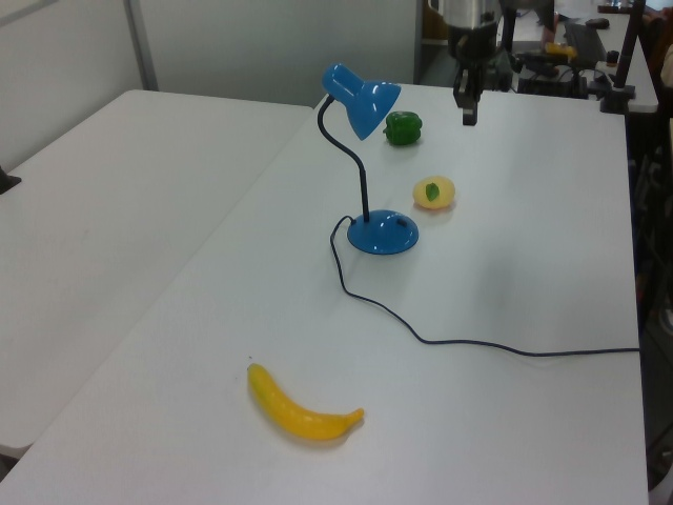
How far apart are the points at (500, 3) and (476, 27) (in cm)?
4.6
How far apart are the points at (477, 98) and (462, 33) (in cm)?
13.1
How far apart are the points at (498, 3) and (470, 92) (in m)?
0.132
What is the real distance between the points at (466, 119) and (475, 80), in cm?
7.5
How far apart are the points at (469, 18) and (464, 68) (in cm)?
8.2
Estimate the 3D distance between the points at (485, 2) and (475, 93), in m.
0.154
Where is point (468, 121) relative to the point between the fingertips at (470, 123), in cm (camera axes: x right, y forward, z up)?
-0.7, -1.5, 0.0
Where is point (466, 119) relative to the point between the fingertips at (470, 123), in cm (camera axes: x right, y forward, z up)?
-1.1, -1.8, 0.3
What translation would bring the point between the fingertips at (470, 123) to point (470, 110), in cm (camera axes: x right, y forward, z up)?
-0.7, -3.1, 1.5
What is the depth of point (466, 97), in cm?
100.6
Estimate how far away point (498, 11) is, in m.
0.951
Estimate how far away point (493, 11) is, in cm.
94.1
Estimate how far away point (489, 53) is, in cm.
98.8
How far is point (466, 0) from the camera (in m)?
0.926
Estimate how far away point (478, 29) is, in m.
0.979
